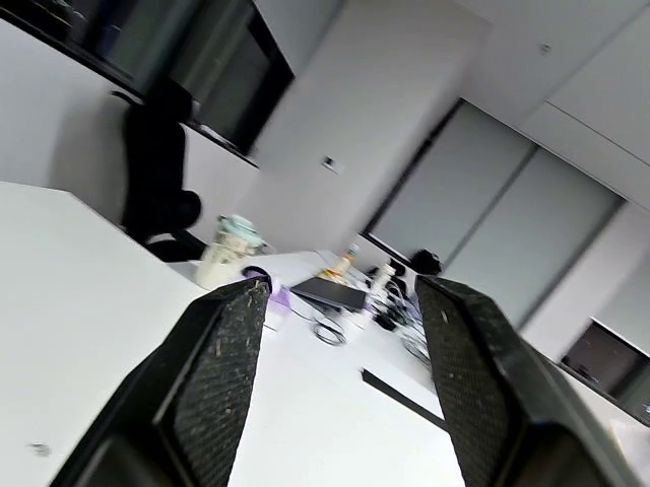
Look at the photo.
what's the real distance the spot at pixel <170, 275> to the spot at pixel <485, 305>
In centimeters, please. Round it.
about 61 cm

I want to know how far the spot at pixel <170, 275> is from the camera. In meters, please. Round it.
about 0.58 m

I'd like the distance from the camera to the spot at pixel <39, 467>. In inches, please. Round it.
about 9 in

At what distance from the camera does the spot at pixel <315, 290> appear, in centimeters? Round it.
about 99 cm

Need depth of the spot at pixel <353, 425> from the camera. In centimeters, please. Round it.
about 51 cm

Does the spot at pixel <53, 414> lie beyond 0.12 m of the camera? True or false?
true

